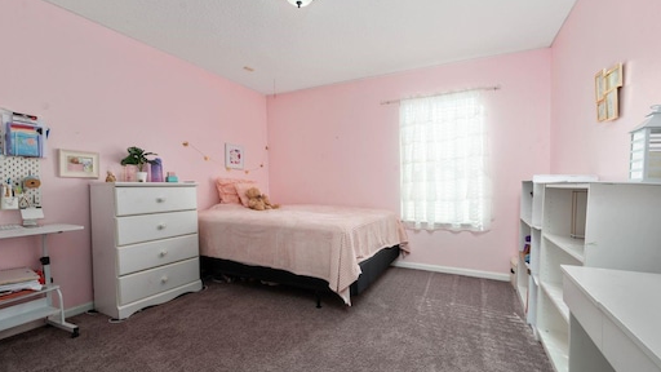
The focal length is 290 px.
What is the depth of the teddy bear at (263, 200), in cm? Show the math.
Edge pixels: (250, 187), (276, 209)
Physical span ≈ 39.9 cm
Apparent span = √((276 − 250)² + (209 − 187)²) = 34 px
Distance from the camera = focal length × physical span ÷ apparent span = 290 × 39.9 ÷ 34 = 340.3 cm
